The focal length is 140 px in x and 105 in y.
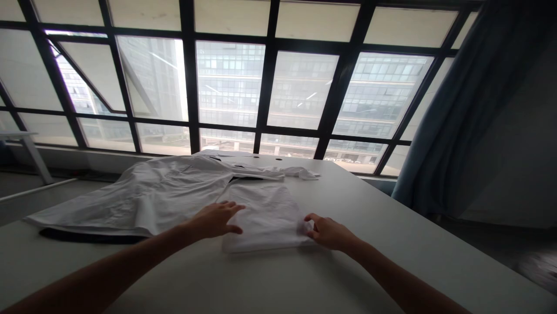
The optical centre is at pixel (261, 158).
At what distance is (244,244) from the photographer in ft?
1.03

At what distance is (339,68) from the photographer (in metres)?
1.51

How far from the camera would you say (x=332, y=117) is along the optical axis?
1.67 meters

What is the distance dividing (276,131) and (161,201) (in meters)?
1.55

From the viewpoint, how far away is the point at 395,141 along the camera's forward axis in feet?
5.92

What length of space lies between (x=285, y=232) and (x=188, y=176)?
51.5 cm

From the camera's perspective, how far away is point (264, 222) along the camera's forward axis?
15.46 inches

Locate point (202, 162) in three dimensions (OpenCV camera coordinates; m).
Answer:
(-0.333, 0.032, 0.780)

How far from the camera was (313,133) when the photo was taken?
1.78 metres

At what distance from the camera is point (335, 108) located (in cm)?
163.7

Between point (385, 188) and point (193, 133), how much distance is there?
267.2 cm

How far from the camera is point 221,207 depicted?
1.072 ft

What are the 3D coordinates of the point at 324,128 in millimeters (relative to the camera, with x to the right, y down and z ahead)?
(773, -482, 1715)

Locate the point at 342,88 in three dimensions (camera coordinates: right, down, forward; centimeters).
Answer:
(89.8, -103.8, 155.5)

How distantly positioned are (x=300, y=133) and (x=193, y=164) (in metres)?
1.37

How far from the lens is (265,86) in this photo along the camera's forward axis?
1.50 m

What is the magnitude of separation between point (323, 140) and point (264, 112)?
0.87m

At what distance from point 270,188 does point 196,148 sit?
5.578ft
